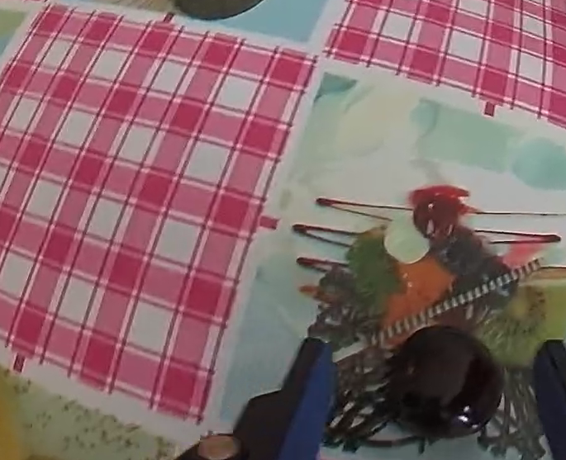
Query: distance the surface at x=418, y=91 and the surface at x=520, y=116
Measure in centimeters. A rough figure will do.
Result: 4 cm
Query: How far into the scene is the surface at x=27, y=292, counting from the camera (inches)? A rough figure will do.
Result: 6 in
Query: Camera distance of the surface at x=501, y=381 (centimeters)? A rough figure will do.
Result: 12 cm
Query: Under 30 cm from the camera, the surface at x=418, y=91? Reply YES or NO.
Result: YES
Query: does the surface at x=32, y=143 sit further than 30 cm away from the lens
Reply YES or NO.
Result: NO
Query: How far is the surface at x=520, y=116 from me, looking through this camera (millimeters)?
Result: 161 mm
